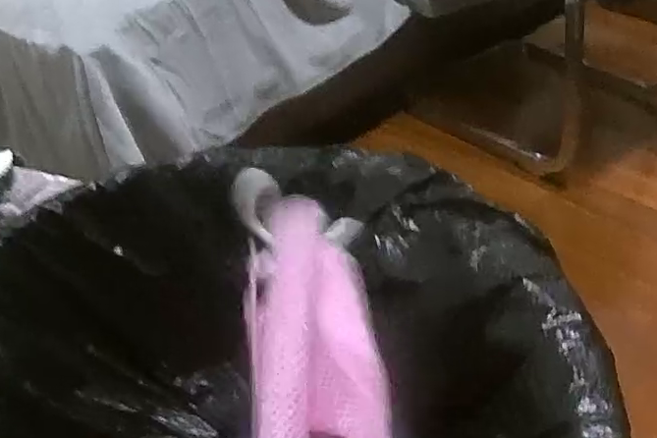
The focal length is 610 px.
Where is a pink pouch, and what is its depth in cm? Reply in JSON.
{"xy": [315, 390], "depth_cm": 10.0}
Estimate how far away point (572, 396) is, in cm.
17.0
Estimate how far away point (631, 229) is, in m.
1.006
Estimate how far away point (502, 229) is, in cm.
22.1
